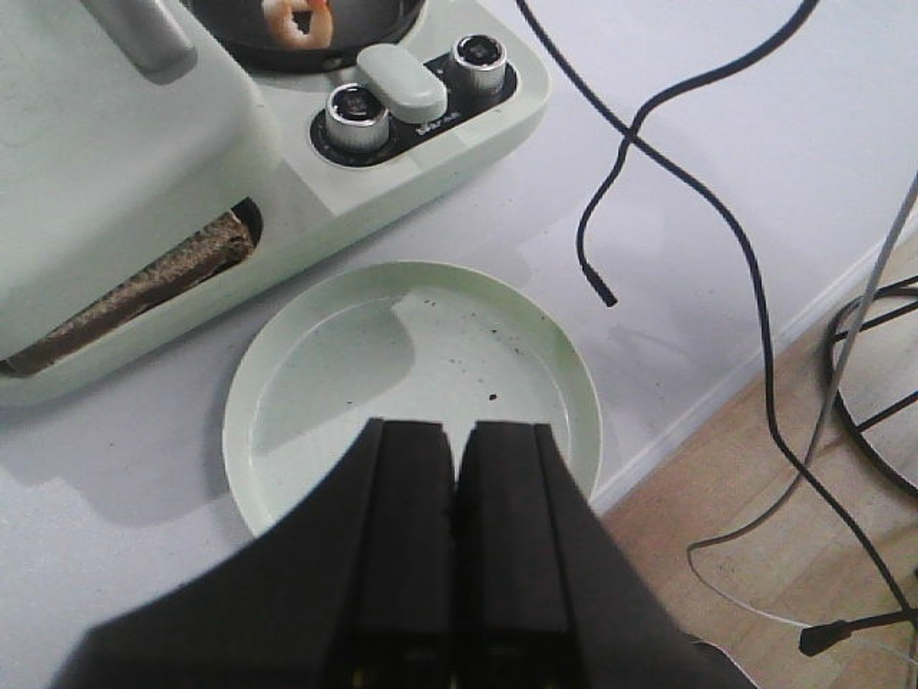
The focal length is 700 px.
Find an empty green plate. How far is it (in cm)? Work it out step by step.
Position in the image: (416, 395)
Edges: (226, 410), (583, 365)
Size in pixels = √((583 - 226)² + (410 - 365)²) = 360 px
Physical size ≈ 18.2 cm
Distance = focal length × physical size / size in pixels = 700 × 18.2 / 360 = 35.4 cm
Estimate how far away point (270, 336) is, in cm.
36.4
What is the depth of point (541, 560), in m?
0.08
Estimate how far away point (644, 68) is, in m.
0.54
